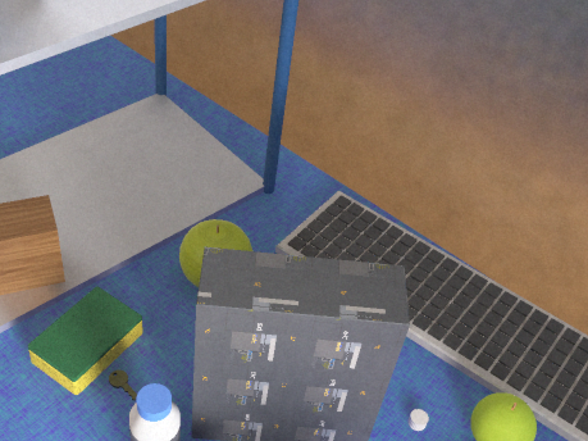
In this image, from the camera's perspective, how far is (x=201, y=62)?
4.597 ft

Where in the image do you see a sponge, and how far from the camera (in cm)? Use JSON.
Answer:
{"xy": [86, 340], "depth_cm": 78.8}

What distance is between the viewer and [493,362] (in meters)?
0.85

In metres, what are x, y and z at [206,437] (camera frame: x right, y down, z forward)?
(-0.084, 0.209, 0.758)

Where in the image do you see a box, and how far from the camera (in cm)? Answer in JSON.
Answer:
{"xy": [295, 348], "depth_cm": 65.0}

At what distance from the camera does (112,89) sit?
1126 millimetres

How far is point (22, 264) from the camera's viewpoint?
82.0 cm

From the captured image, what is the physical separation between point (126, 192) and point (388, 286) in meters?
0.44

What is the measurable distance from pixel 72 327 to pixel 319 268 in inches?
11.52

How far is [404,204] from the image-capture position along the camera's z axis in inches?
49.15

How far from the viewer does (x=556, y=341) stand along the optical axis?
2.880 ft

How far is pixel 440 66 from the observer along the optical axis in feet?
3.52

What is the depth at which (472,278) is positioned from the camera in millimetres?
925

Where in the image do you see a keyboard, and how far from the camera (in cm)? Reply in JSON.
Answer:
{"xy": [498, 335], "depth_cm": 87.1}

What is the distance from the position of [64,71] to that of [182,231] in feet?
1.20

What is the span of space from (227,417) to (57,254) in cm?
25.8

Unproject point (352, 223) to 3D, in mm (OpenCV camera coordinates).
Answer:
(71, 4, 966)

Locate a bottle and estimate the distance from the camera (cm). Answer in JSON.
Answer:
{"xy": [155, 431], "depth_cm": 67.7}
